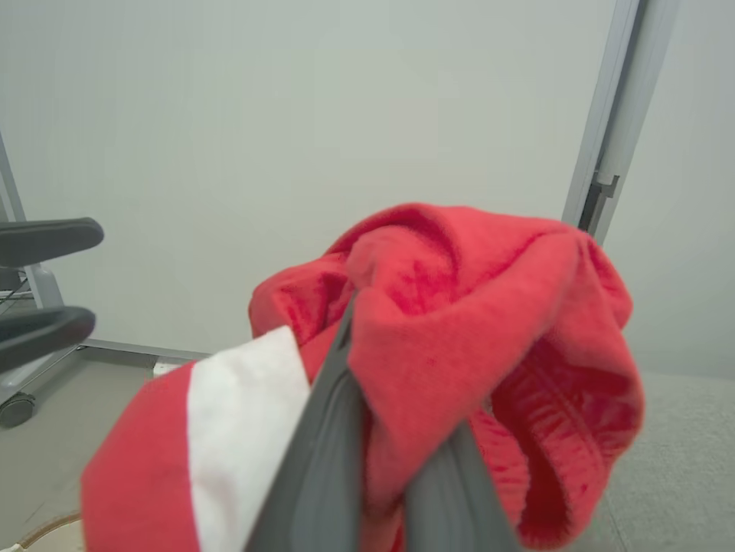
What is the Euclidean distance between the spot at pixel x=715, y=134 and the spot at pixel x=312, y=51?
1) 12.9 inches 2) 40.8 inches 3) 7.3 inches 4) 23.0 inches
4)
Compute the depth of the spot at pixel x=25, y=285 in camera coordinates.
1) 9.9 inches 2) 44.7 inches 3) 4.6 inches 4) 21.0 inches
2)
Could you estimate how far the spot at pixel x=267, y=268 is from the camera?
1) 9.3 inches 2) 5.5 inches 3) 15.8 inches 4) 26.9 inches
4)
